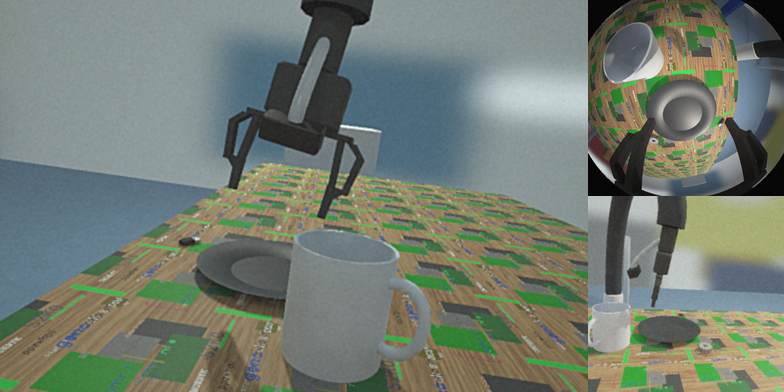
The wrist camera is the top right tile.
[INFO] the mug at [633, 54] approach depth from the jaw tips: 0.086 m
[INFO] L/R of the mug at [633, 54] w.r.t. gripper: left
